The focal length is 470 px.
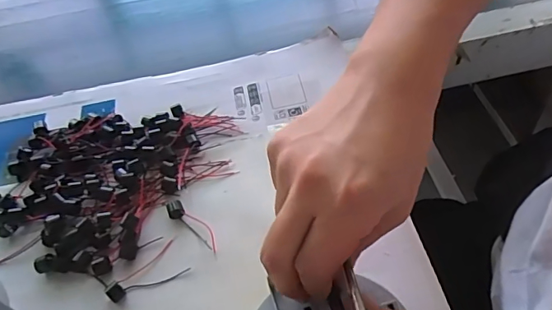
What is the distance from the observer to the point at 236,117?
0.415 m

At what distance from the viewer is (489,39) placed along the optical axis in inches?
17.86

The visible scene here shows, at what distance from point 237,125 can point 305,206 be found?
18.7 cm

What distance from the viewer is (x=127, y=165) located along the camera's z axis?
38.0 centimetres

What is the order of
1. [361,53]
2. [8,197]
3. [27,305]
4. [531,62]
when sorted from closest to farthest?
[361,53] < [27,305] < [8,197] < [531,62]

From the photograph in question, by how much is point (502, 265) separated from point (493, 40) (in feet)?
0.706

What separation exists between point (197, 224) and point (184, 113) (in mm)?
112

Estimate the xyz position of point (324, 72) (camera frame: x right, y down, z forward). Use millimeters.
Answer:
(45, -76, 433)

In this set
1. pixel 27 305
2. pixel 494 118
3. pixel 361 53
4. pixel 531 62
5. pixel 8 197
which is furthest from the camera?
pixel 494 118

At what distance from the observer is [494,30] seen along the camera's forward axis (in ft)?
1.490

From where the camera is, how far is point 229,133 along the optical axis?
407mm

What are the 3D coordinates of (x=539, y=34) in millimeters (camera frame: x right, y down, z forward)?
(265, -121, 460)

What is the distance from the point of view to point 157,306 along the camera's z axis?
32.0 centimetres

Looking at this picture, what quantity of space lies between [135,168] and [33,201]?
0.080m

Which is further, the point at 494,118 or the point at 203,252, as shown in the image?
the point at 494,118

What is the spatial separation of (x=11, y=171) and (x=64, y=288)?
12.9cm

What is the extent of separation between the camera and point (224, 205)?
1.188 feet

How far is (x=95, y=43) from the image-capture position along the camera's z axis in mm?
928

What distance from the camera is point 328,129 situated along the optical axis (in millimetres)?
252

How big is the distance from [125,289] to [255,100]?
191mm

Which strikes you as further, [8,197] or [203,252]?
[8,197]

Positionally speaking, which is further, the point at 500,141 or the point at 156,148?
the point at 500,141

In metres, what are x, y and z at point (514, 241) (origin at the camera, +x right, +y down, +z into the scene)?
(0.212, 0.077, 0.415)
